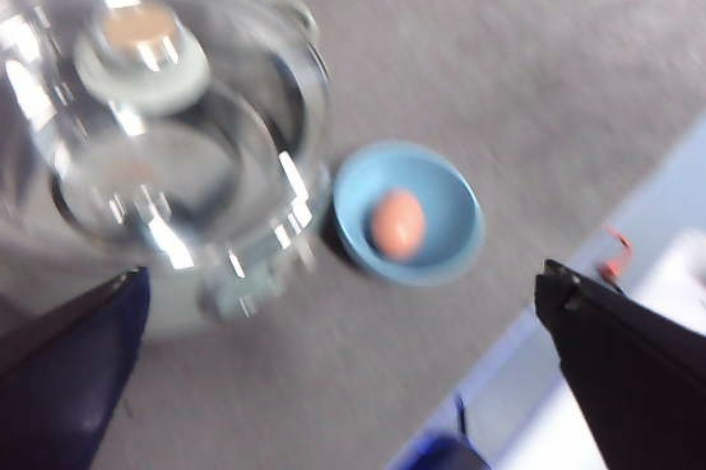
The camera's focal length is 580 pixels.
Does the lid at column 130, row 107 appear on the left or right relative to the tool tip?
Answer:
left
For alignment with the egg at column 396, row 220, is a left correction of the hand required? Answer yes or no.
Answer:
No
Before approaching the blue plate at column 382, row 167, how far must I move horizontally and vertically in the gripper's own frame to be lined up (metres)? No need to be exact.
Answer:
right 0.03, down 0.10
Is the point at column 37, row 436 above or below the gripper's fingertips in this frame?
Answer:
Below
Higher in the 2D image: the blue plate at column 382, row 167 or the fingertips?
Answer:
The blue plate at column 382, row 167
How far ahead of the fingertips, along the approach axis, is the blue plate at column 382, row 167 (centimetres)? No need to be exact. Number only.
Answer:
34
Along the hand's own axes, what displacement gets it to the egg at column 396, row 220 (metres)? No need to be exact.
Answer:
right 0.04, down 0.13, forward 0.30
